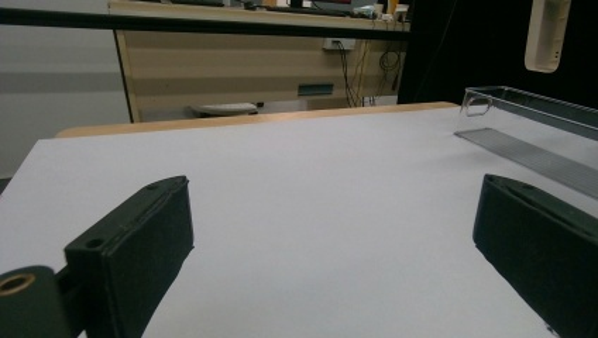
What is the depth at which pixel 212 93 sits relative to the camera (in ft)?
4.753

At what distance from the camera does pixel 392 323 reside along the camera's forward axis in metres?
0.183

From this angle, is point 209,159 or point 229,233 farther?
point 209,159

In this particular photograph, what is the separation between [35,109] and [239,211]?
1.339 meters

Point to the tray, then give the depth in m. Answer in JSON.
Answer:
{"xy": [522, 113], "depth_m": 0.399}

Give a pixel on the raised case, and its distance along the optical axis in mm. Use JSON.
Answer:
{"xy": [546, 35], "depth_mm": 354}

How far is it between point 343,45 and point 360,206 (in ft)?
4.750

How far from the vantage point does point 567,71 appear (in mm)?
1079

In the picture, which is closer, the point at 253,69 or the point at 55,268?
the point at 55,268

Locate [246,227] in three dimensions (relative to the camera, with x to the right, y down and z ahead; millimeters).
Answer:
(-44, 48, 251)

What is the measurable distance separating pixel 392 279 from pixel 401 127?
33.8 centimetres

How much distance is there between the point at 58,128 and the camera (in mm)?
1227

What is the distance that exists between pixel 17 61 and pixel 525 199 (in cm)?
151.2

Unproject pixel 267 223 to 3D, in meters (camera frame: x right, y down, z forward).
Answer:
(-0.027, 0.046, 0.258)

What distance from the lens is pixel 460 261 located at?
9.21 inches

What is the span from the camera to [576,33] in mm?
1045

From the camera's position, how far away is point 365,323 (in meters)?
0.182

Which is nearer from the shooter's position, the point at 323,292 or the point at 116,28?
the point at 323,292

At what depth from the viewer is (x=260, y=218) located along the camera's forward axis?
0.862ft
